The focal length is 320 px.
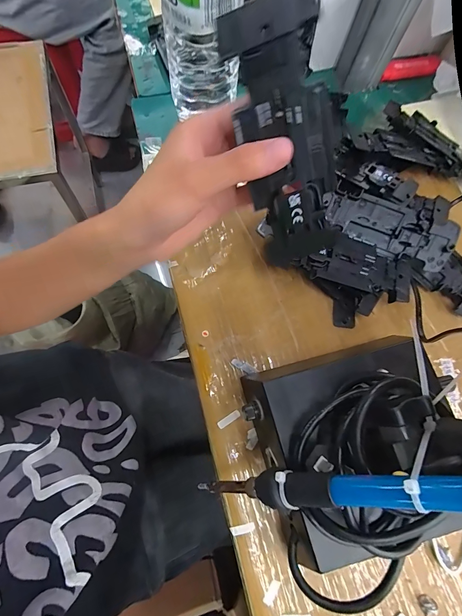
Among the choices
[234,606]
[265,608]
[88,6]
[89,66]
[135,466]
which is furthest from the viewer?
[89,66]

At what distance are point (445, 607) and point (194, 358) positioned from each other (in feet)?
0.86

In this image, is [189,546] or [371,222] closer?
[371,222]

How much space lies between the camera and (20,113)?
26.81 inches

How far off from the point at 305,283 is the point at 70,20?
106.2 cm

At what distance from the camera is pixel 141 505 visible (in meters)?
0.40

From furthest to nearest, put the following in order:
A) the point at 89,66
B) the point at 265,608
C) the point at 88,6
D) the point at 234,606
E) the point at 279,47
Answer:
the point at 89,66, the point at 88,6, the point at 234,606, the point at 265,608, the point at 279,47

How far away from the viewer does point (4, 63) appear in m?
0.73

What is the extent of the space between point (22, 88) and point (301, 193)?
88.6 cm

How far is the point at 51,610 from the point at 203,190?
32.7 cm

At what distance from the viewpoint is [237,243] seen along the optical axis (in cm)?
31.3

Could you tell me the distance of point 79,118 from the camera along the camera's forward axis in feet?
3.57

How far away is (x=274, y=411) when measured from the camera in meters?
0.22

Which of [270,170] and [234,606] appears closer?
[270,170]

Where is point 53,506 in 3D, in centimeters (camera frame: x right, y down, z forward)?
(-17.1, 19.2, 28.9)

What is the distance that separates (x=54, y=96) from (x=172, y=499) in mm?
1370

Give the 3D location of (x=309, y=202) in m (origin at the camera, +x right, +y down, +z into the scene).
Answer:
(0.045, -0.061, 0.190)

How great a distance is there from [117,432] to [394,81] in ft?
1.79

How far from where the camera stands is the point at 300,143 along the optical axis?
17.5 cm

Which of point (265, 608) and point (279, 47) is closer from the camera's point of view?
point (279, 47)

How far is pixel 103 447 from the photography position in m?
0.37

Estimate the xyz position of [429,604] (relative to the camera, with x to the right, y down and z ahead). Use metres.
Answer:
(0.142, 0.213, 0.224)

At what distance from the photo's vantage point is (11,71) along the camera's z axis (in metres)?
0.73
